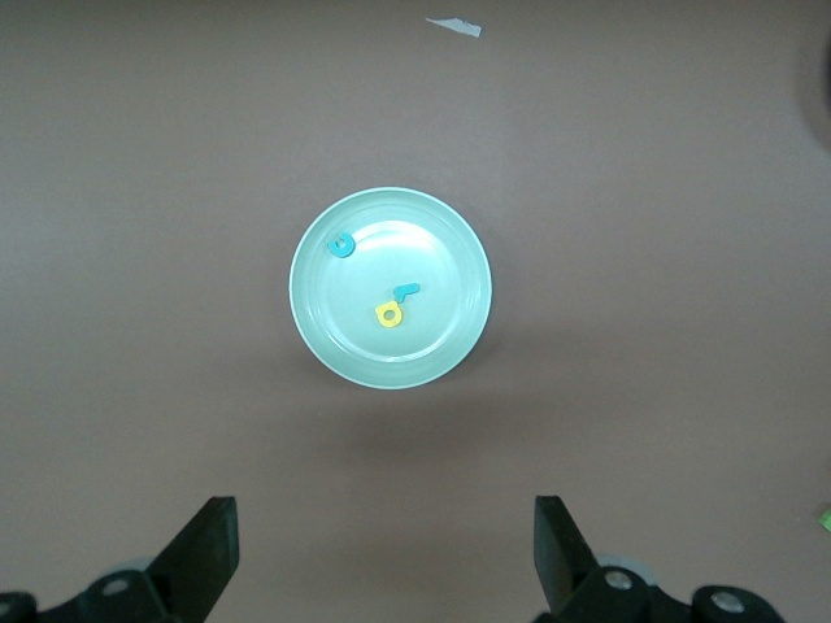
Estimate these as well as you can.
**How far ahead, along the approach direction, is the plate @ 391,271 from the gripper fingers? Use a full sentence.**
In the pointing direction, the distance still to close between the jaws and the plate @ 391,271 is 354mm.

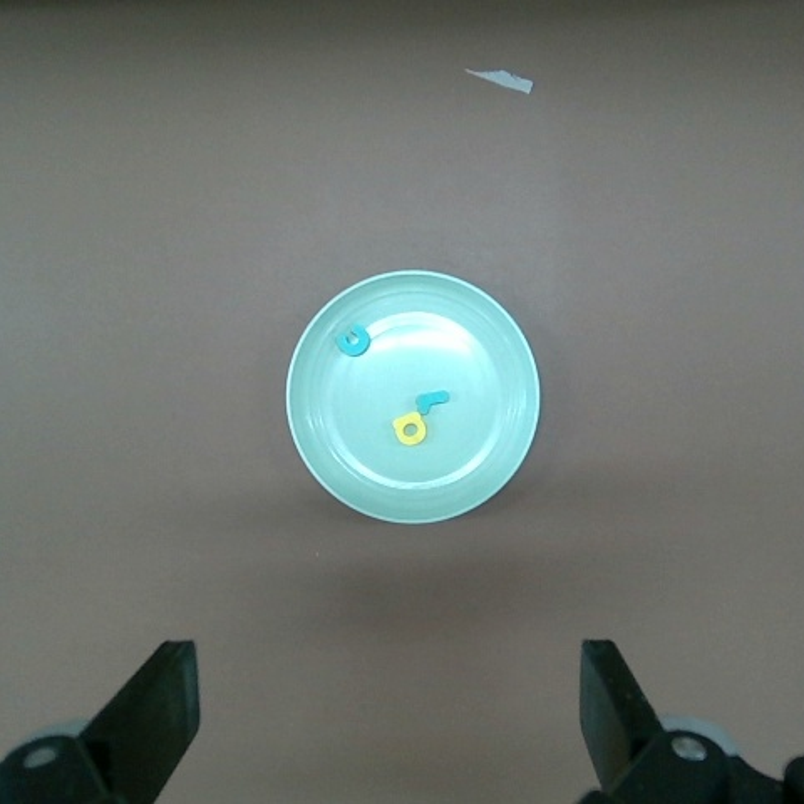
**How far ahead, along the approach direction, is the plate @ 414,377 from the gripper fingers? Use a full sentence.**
In the pointing direction, the distance still to close between the jaws and the plate @ 414,377 is 368mm.

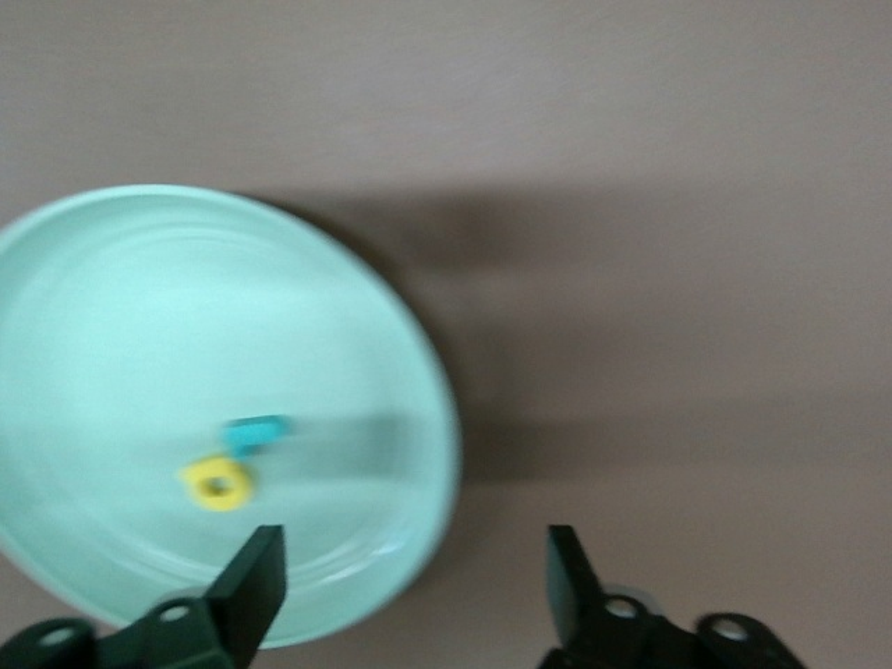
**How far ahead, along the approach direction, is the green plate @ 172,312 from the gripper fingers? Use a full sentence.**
In the pointing direction, the distance still to close between the jaws and the green plate @ 172,312 is 48mm.

